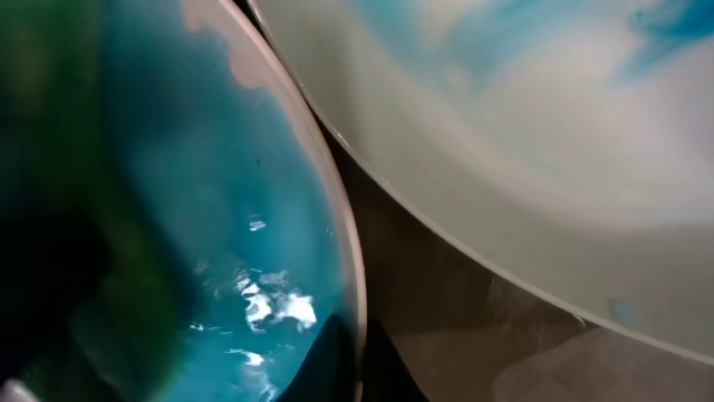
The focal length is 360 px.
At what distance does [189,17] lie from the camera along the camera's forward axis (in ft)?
0.257

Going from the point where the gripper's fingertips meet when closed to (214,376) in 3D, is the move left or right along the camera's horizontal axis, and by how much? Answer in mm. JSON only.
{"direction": "left", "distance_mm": 41}

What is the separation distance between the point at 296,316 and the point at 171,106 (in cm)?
6.0

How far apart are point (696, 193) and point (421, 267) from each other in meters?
0.059

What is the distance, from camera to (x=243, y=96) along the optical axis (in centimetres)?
7.8

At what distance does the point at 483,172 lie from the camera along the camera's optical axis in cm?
8.0

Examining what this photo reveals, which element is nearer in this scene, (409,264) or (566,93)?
(566,93)

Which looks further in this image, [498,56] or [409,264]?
[409,264]

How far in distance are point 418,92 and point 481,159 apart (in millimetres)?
20

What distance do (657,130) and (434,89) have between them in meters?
0.044

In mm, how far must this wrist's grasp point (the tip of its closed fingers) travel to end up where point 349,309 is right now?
13

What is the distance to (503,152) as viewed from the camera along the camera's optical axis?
0.079 metres

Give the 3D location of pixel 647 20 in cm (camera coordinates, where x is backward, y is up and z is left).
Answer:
(-6.6, 3.3, -5.4)

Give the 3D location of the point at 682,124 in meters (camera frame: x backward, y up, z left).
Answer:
(-0.070, 0.015, -0.064)

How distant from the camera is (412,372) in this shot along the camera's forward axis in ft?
0.342

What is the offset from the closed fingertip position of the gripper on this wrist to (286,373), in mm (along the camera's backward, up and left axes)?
(-3, -12, 18)

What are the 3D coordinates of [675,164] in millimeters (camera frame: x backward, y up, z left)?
(-72, 7, -65)

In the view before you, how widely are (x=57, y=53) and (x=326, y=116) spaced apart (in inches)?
2.62

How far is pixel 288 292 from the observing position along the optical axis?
9.2 cm

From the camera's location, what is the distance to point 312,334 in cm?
9.3

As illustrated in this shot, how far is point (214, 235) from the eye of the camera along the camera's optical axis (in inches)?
3.66

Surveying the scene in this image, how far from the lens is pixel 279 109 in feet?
0.252

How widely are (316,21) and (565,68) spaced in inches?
1.97
